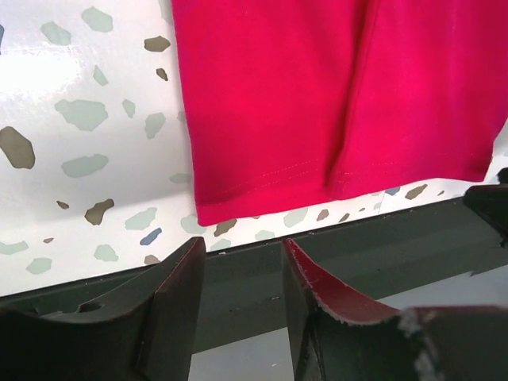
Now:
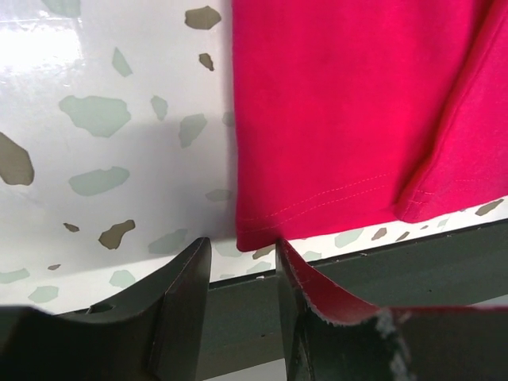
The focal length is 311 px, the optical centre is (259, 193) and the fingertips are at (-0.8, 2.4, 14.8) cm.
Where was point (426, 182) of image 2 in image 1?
[344, 164]
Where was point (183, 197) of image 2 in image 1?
[151, 180]
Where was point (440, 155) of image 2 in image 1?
[350, 143]
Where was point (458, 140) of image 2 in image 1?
[362, 130]
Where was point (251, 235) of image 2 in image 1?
[210, 213]
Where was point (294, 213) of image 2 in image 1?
[242, 193]
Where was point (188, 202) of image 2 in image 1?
[155, 184]
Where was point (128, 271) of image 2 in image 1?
[110, 245]
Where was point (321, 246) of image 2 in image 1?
[272, 225]
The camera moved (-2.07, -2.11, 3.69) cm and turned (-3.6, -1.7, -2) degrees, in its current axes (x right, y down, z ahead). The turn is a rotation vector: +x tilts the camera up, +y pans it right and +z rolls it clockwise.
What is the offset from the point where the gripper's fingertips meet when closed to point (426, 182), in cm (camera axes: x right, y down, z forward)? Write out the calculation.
Match in image 1: (344, 164)
Lens distortion: small
With the camera's turn undone = (344, 164) rotated by (3.6, 1.7, 2) degrees = (356, 147)
Parallax in x = 356 − 426 = -70 px
Pixels from centre = 356 − 259 = 97 px
Depth = (focal length × move right − pixels from centre × move ahead) ÷ parallax = (311 × (-2.07) − 97 × 3.69) ÷ (-70) = (-643.77 − 357.93) ÷ (-70) = -1001.7 ÷ (-70) = 14.3 cm
Right of the camera = (x − centre x) × depth ÷ focal length = (426 − 259) × 14.3 ÷ 311 = 7.7 cm
Down from the camera = (y − centre y) × depth ÷ focal length = (182 − 193) × 14.3 ÷ 311 = -0.5 cm
Offset = (right, down, depth) − fingertips = (7.7, -0.5, 14.3) − (-0.8, 2.4, 14.8) = (8.5, -2.9, -0.5) cm
Between the fingers? no
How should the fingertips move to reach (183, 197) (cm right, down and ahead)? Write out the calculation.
Match in image 1: (151, 180)
Lens distortion: small
With the camera's turn undone = (151, 180) rotated by (3.6, 1.7, 2) degrees = (162, 157)
Parallax in y = 157 − 197 = -40 px
Pixels from centre = 157 − 193 = -36 px
Depth = (focal length × move down − pixels from centre × move ahead) ÷ parallax = (311 × (-2.11) − (-36) × 3.69) ÷ (-40) = (-656.21 − (-132.84)) ÷ (-40) = -523.37 ÷ (-40) = 13.1 cm
Right of the camera = (x − centre x) × depth ÷ focal length = (183 − 259) × 13.1 ÷ 311 = -3.2 cm
Down from the camera = (y − centre y) × depth ÷ focal length = (197 − 193) × 13.1 ÷ 311 = 0.2 cm
Offset = (right, down, depth) − fingertips = (-3.2, 0.2, 13.1) − (-0.8, 2.4, 14.8) = (-2.4, -2.2, -1.7) cm
Between the fingers? no
